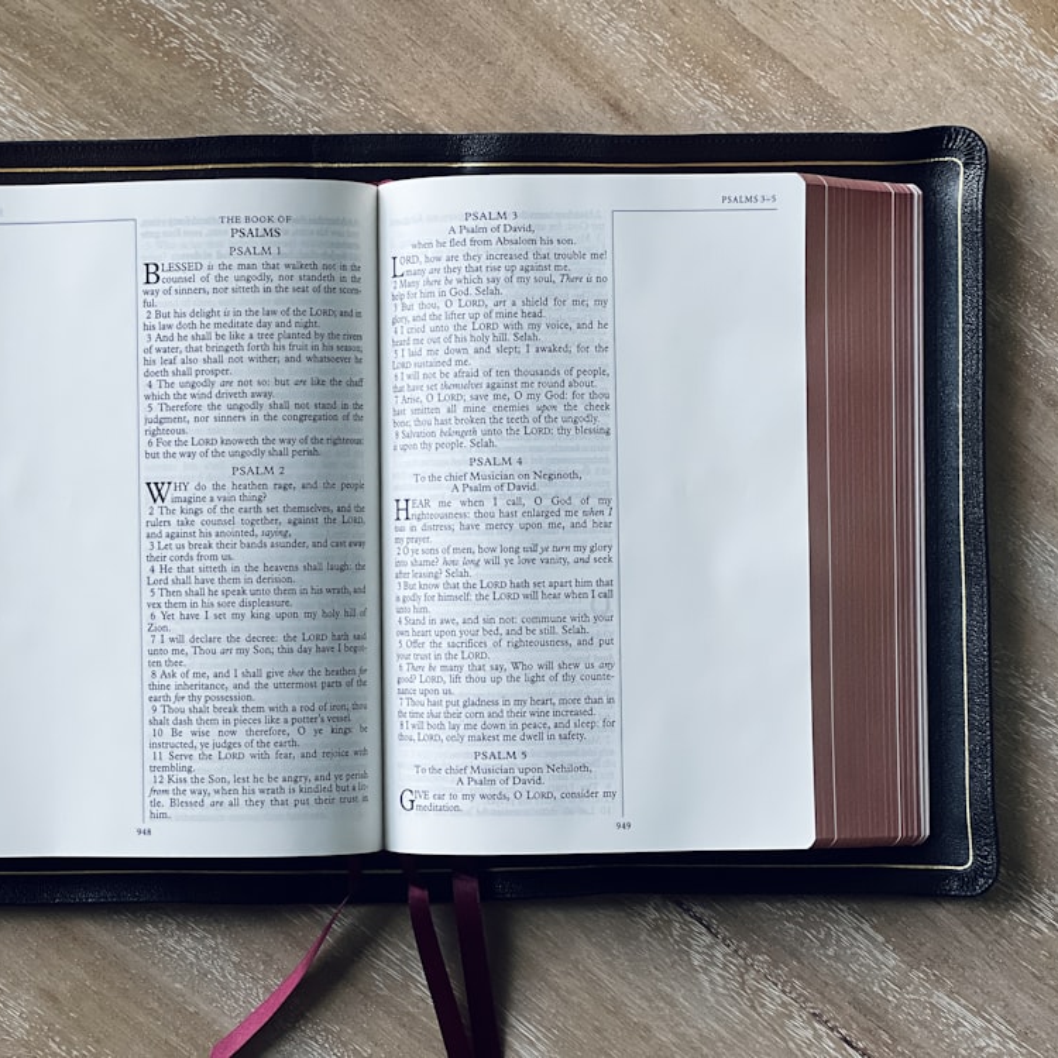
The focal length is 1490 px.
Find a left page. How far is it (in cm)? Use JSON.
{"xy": [162, 519], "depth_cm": 44.6}
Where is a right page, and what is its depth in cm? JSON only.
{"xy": [601, 518], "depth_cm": 44.6}
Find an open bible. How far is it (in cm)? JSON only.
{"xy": [394, 519], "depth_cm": 44.8}
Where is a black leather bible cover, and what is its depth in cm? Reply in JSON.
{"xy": [385, 161], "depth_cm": 45.6}
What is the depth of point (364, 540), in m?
0.447
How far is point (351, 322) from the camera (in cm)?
44.5
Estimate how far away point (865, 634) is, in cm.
45.2
